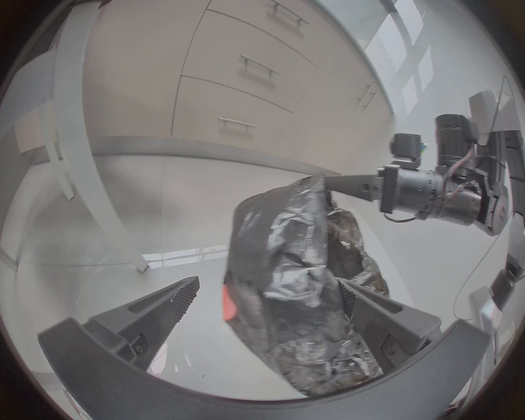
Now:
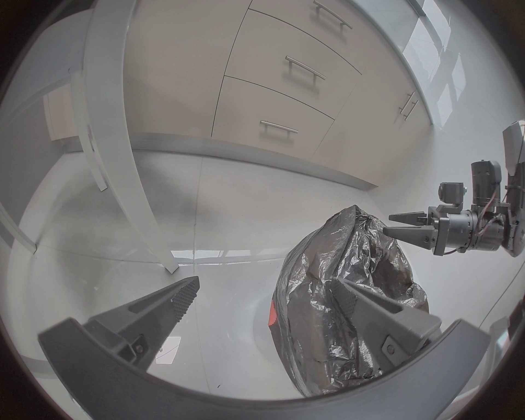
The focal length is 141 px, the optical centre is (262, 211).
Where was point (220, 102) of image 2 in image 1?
[178, 102]
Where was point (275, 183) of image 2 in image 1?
[237, 177]
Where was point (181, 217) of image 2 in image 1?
[146, 217]
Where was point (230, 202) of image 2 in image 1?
[194, 198]
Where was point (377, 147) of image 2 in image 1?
[336, 136]
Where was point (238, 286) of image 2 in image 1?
[207, 277]
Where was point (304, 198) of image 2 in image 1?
[267, 189]
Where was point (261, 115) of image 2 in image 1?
[219, 112]
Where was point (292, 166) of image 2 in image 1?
[254, 159]
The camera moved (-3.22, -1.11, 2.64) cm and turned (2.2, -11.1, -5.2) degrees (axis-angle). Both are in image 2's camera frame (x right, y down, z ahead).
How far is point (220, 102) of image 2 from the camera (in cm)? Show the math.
Match in image 1: (178, 102)
Lens distortion: too large to triangulate
Depth ≈ 37.7 cm
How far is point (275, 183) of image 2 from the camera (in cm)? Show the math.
Match in image 1: (237, 177)
Lens distortion: small
Corrected for the turn = (237, 177) rotated by (-2.2, 11.1, 5.2) degrees = (267, 182)
Parallax in x = 267 - 275 = -8 px, too small to triangulate
Depth ≈ 62.3 cm
